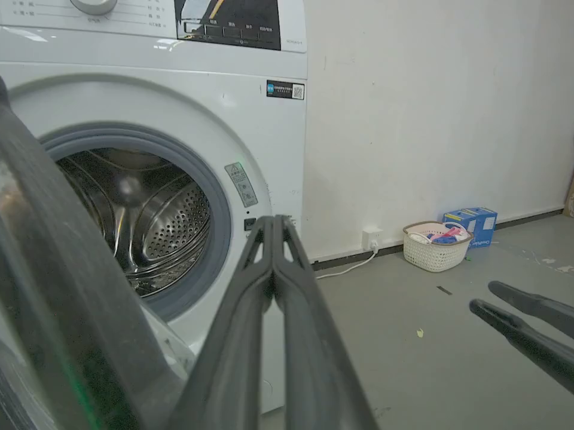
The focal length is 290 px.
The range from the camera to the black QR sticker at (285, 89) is 446 millimeters.
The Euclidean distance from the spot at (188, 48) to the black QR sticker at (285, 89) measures 149 millimeters.
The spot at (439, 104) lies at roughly 1272 millimeters from the camera.
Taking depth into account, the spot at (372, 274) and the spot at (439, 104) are 802 millimeters apart.
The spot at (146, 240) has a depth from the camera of 793 millimeters.
